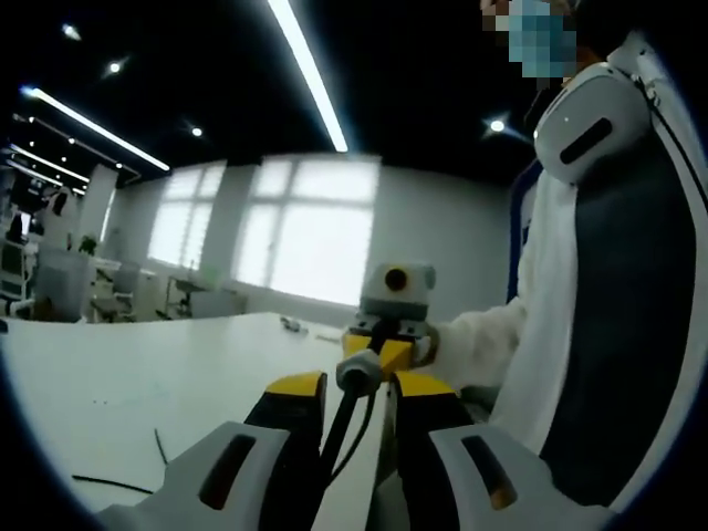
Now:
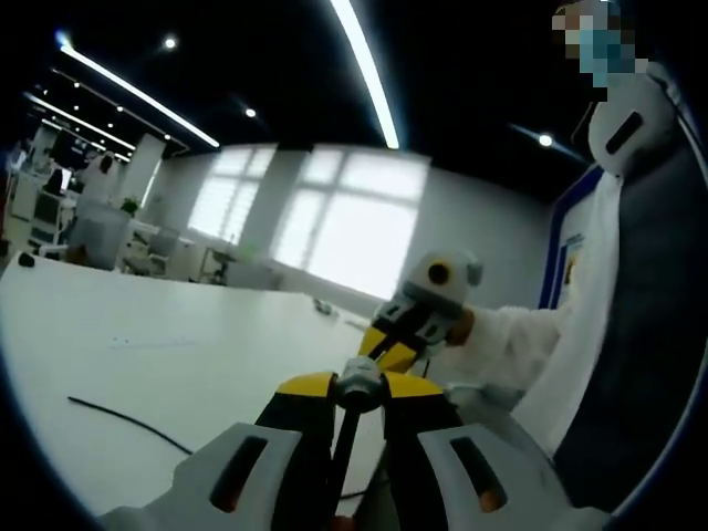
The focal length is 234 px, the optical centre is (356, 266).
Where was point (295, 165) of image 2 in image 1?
[246, 180]
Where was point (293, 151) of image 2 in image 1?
[243, 166]
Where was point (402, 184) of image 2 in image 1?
[354, 187]
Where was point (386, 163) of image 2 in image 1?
[336, 167]
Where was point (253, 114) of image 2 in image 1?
[200, 133]
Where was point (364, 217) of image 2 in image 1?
[320, 225]
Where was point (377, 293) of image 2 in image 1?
[342, 300]
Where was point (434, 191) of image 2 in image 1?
[387, 190]
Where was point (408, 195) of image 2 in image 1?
[362, 197]
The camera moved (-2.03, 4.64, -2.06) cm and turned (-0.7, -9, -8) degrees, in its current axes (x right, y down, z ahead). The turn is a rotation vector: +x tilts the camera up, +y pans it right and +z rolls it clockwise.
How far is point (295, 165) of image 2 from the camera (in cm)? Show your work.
Match in image 1: (246, 180)
Lens distortion: too large to triangulate
Estimated depth ≈ 296.3 cm
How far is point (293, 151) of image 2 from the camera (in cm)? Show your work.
Match in image 1: (243, 166)
Lens distortion: too large to triangulate
Estimated depth ≈ 301.5 cm
